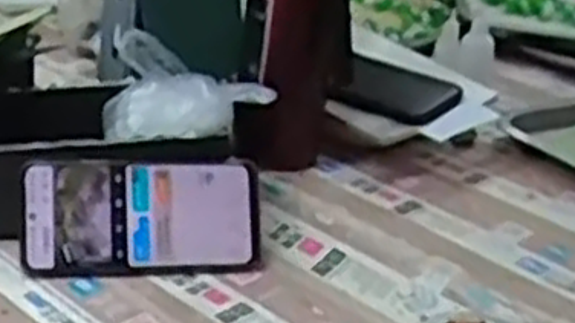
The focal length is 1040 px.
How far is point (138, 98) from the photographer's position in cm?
72.9

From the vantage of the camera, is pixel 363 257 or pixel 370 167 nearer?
pixel 363 257

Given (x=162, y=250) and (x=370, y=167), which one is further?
(x=370, y=167)

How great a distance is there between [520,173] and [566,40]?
0.243 m

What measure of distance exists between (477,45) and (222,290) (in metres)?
0.383

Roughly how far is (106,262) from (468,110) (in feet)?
1.086

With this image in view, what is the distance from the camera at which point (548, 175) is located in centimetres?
80.8

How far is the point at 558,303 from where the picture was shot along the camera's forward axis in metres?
0.666

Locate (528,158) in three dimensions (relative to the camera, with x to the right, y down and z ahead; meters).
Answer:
(0.189, -0.002, 0.830)

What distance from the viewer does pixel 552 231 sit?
2.438 feet

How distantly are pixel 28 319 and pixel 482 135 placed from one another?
404mm

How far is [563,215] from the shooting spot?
762 millimetres

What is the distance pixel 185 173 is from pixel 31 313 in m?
0.138

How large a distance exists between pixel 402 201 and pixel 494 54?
24.0 cm

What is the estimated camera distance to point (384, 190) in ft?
2.571

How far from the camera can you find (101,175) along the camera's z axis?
68.8 centimetres

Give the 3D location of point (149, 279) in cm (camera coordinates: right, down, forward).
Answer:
(-9.2, 7.8, 68.4)

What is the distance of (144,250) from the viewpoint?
68.7 cm

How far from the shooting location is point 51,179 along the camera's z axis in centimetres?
67.9

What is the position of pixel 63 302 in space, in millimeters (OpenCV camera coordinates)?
(-142, 89, 652)

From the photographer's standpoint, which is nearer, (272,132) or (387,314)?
(387,314)
